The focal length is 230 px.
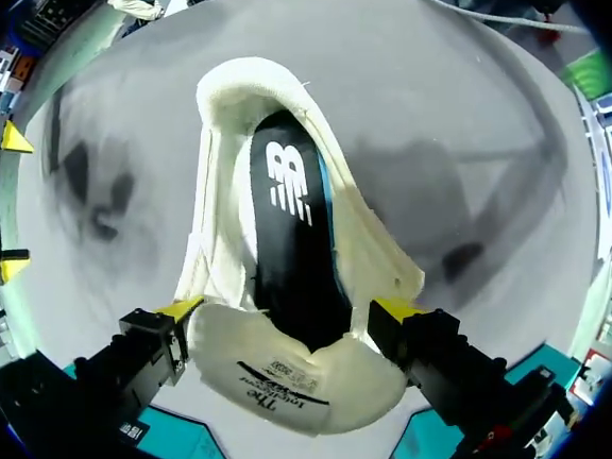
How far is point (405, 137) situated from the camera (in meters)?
0.189

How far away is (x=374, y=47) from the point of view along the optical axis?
18.0 cm

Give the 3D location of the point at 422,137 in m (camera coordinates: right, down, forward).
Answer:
(0.116, -0.090, 0.188)

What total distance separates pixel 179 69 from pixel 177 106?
0.187 feet

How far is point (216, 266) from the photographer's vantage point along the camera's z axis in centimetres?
11.0

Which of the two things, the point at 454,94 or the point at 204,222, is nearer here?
the point at 204,222

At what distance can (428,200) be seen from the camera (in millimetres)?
193

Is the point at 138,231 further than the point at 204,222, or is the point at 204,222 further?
the point at 138,231

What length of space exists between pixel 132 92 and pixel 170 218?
187 millimetres

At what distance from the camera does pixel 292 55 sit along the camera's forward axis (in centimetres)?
18.3

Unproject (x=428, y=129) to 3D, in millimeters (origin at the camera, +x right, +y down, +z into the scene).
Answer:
(126, -100, 188)

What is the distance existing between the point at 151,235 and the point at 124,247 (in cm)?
4.9

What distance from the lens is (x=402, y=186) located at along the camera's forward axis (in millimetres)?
192

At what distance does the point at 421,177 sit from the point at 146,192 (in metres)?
0.281

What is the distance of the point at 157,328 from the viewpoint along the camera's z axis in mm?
62

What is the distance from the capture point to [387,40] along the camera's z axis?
0.588ft

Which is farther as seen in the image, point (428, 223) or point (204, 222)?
point (428, 223)

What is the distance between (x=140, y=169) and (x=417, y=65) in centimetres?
33.2

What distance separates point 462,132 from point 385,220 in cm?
14.2

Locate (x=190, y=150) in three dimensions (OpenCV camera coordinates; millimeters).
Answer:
(-113, -77, 190)

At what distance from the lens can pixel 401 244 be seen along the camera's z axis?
7.76 inches
